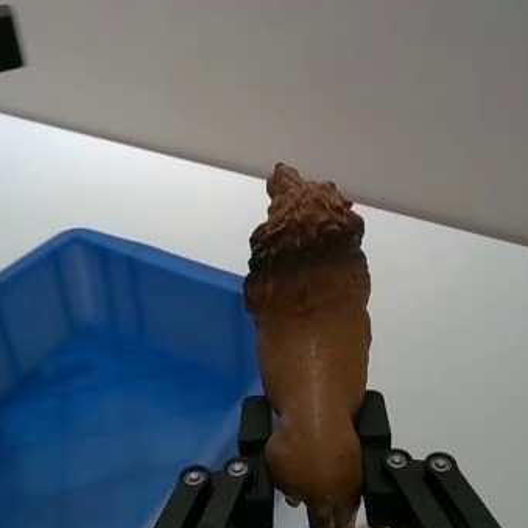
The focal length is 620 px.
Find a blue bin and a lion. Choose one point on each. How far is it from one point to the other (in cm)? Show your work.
Blue bin: pixel (35, 337), depth: about 37.2 cm
Lion: pixel (312, 323), depth: about 15.7 cm
Difference across the image: about 16.5 cm
Depth difference = 37.2 - 15.7 = 21.5 cm
Straight-line distance = sqrt(difference across the image^2 + depth difference^2) = sqrt(16.5^2 + 21.5^2) = 27.1 cm
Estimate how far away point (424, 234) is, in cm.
52.4
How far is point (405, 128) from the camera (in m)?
0.521
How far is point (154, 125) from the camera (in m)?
0.636
